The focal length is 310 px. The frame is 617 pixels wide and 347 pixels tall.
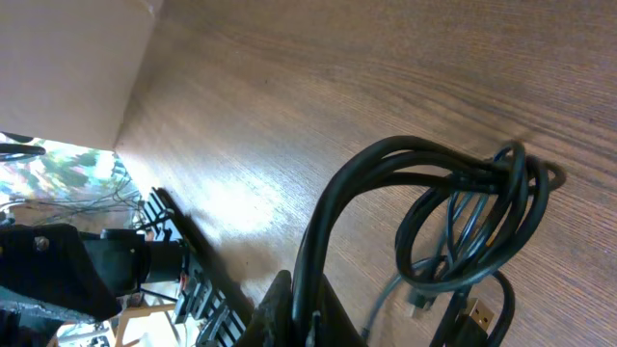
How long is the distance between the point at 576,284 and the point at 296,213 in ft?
0.889

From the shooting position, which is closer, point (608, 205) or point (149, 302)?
point (608, 205)

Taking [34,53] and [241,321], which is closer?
[241,321]

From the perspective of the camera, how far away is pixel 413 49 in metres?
0.326

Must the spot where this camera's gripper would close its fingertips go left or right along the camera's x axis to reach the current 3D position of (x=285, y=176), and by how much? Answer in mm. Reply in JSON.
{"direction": "left", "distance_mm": 26}

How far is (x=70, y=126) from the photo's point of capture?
0.806m

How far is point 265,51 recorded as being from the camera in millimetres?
491

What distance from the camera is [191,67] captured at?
650mm

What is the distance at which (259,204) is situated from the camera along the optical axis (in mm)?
444

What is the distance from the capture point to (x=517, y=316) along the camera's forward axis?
23.5 centimetres

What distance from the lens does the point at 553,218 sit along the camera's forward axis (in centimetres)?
23.0

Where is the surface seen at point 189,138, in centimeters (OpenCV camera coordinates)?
(-22.7, -6.7, 60.9)

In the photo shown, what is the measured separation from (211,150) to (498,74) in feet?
1.436

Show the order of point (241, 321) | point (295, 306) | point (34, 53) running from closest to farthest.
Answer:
point (295, 306), point (241, 321), point (34, 53)

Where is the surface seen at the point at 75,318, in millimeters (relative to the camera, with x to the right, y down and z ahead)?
(-109, 69, 147)

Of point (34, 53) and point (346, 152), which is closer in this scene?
point (346, 152)

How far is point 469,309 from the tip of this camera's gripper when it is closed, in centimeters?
21.2

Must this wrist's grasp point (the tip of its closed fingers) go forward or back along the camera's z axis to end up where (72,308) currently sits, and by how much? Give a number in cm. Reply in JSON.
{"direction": "forward", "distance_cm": 5.4}

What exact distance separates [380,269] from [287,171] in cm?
17.6

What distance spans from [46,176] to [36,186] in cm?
9.3

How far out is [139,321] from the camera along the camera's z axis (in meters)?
2.233

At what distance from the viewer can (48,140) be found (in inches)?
30.98

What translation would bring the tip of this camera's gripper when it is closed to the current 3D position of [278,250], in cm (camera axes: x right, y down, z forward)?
(-3.6, 6.6, 31.3)

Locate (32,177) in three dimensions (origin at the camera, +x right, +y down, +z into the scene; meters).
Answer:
(-1.948, 0.035, 2.206)

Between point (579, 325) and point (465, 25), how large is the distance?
0.853 feet

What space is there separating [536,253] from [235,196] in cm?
37.8

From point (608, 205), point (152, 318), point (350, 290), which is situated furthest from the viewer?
point (152, 318)
